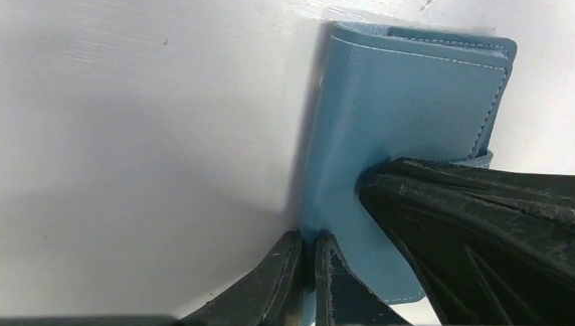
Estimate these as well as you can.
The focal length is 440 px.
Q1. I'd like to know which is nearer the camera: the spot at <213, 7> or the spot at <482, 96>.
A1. The spot at <213, 7>

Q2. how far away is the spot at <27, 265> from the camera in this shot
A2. 109mm

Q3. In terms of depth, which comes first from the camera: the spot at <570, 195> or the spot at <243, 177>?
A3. The spot at <570, 195>

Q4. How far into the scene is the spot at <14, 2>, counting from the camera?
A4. 87mm

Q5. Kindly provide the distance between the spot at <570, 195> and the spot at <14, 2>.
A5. 127mm

